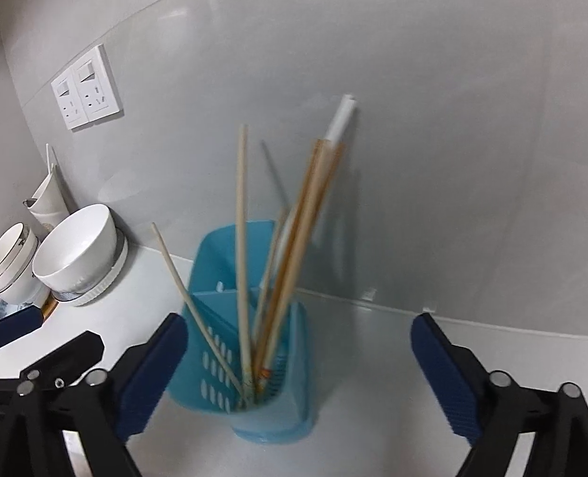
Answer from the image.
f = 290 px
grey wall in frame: True.
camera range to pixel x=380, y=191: 216 millimetres.
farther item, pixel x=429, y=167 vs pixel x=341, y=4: Pixel x=429, y=167.
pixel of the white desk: x=366, y=403
